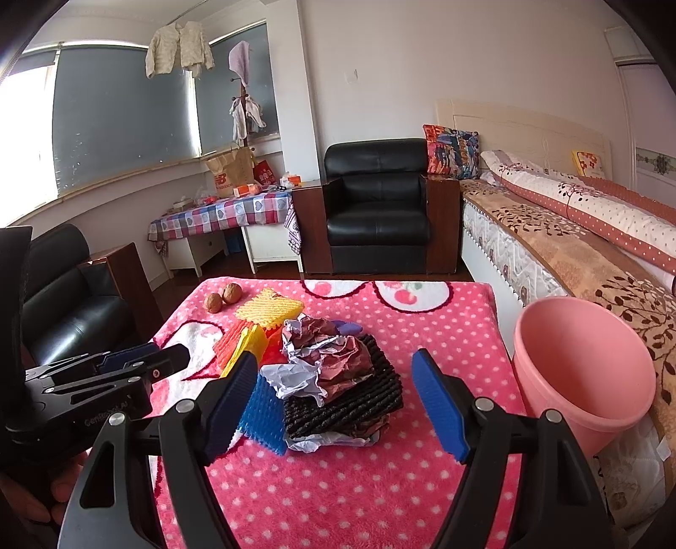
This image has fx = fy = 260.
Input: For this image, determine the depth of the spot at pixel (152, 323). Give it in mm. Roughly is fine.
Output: 1052 mm
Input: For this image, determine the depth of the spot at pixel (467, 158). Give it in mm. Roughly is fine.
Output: 1418 mm
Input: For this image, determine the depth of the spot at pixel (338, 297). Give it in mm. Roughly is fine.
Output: 398 mm
